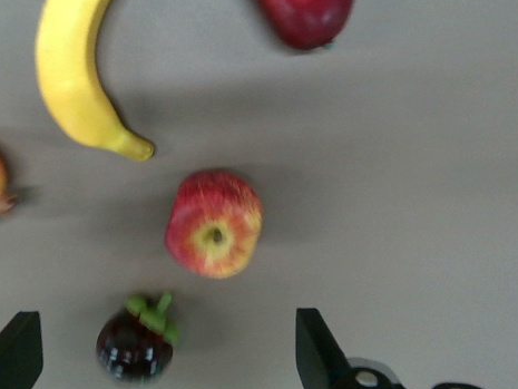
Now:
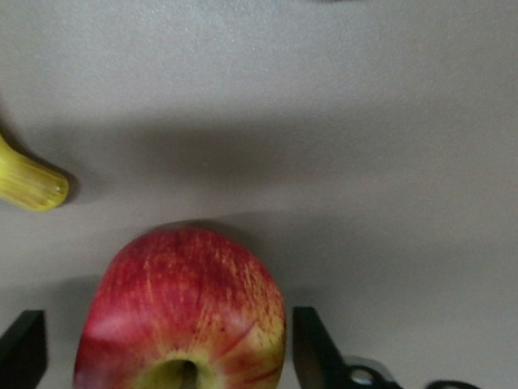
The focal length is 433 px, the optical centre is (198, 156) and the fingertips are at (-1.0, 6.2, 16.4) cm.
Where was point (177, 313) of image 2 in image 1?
[214, 205]
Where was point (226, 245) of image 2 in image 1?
[235, 179]
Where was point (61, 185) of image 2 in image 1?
[150, 148]
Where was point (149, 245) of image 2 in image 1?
[198, 178]
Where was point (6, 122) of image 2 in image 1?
[120, 115]
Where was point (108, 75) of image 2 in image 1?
[173, 90]
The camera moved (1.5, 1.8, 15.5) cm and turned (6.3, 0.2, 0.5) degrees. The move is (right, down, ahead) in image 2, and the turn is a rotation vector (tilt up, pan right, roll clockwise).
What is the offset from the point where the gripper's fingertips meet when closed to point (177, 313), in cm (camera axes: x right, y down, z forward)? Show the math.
Match in image 1: (214, 205)
Lens distortion: small
Without the rotation = (214, 205) rotated by (-6.3, -0.2, -0.5) degrees = (213, 254)
Parallax in y = 254 − 313 = -59 px
Pixels from centre = 254 − 156 = 98 px
Depth = (focal length × move down − pixels from centre × move ahead) ÷ parallax = (433 × 1.8 − 98 × 15.5) ÷ (-59) = (779.4 − 1519) ÷ (-59) = -739.6 ÷ (-59) = 12.5 cm
Right of the camera = (x − centre x) × depth ÷ focal length = (177 − 198) × 12.5 ÷ 433 = -0.6 cm
Down from the camera = (y − centre y) × depth ÷ focal length = (313 − 156) × 12.5 ÷ 433 = 4.5 cm
Offset = (right, down, depth) − fingertips = (-0.6, 4.5, 12.5) − (-1.0, 6.2, 16.4) = (0.4, -1.7, -3.9) cm
Between the fingers? no
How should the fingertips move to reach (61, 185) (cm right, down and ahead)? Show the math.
Match in image 1: (150, 148)
Lens distortion: small
Without the rotation = (150, 148) rotated by (-6.3, -0.2, -0.5) degrees = (148, 196)
Parallax in x = 148 − 61 = 87 px
Pixels from centre = 148 − 198 = -50 px
Depth = (focal length × move right − pixels from centre × move ahead) ÷ parallax = (433 × 1.5 − (-50) × 15.5) ÷ 87 = (649.5 − (-775)) ÷ 87 = 1424.5 ÷ 87 = 16.4 cm
Right of the camera = (x − centre x) × depth ÷ focal length = (61 − 198) × 16.4 ÷ 433 = -5.2 cm
Down from the camera = (y − centre y) × depth ÷ focal length = (185 − 156) × 16.4 ÷ 433 = 1.1 cm
Offset = (right, down, depth) − fingertips = (-5.2, 1.1, 16.4) − (-1.0, 6.2, 16.4) = (-4.2, -5.1, 0.0) cm
Between the fingers? no
